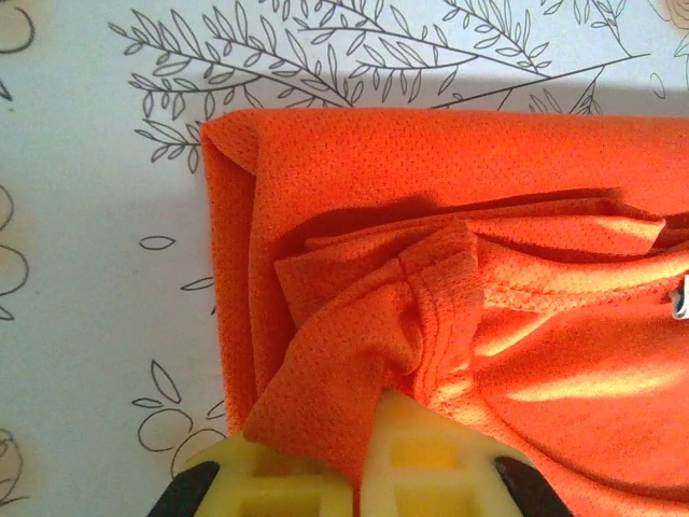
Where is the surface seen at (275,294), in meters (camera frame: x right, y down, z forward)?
(-0.015, 0.007, 0.084)

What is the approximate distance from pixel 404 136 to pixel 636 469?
0.398 feet

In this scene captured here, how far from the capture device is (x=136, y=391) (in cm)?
8.0

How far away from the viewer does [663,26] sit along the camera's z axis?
138 millimetres

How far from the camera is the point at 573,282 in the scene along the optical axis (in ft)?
0.33

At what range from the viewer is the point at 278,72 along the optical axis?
3.35 inches

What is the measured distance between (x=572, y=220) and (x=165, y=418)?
0.10 meters

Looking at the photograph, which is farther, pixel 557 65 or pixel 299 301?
pixel 557 65

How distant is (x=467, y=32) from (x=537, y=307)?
0.230ft

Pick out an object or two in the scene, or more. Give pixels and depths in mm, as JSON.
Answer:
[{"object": "t-shirt", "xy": [452, 215], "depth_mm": 92}]

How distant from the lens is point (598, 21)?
0.408 ft

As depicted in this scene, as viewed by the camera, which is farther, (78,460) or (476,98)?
(476,98)

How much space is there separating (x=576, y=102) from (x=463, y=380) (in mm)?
91

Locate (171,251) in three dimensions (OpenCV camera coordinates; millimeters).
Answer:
(-34, -1, 80)

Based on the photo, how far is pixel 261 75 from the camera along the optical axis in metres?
0.08

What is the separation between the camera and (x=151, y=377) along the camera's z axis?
81mm

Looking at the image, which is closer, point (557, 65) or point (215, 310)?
point (215, 310)

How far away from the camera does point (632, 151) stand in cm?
10.7
